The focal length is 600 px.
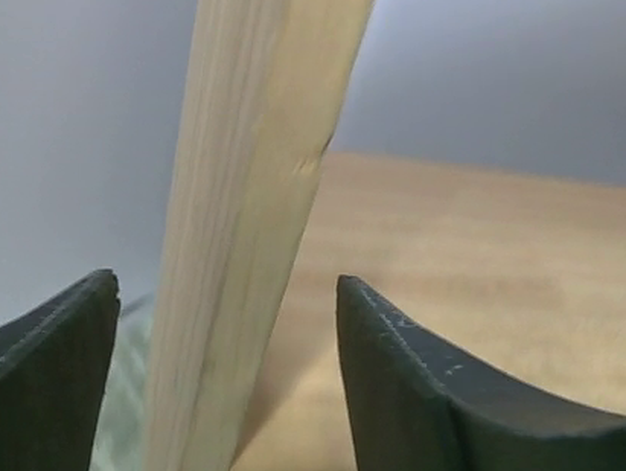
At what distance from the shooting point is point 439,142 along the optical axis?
595 millimetres

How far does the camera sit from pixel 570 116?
527mm

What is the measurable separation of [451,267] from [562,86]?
31.5 cm

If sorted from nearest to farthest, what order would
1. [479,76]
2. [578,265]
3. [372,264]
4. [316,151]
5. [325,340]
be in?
[316,151] → [325,340] → [372,264] → [578,265] → [479,76]

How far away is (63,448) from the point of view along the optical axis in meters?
0.104

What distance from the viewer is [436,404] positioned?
0.074 m

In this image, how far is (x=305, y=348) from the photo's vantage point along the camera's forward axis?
21.7 cm

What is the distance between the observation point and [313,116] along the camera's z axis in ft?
0.347

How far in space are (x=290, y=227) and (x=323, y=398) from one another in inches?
3.90

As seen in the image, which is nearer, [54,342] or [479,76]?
[54,342]

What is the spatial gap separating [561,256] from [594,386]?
0.278 ft

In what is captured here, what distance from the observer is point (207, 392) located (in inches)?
5.90

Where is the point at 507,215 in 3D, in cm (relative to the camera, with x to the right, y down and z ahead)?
(10.4, -1.1, 33.1)

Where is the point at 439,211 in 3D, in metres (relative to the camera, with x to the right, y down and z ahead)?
(0.064, -0.013, 0.316)

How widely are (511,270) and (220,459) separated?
0.577 ft

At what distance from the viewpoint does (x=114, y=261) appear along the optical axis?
48.1cm

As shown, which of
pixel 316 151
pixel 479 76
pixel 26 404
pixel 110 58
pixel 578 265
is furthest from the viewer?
pixel 479 76

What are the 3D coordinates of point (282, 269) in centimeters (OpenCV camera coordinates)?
(-0.7, 0.7, 12.7)

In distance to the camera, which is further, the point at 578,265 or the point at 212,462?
the point at 578,265

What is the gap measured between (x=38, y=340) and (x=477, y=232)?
251 mm

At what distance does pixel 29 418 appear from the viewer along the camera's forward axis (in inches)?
3.45

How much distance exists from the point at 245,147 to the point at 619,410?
0.638ft

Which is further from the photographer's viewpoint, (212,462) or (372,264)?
(372,264)
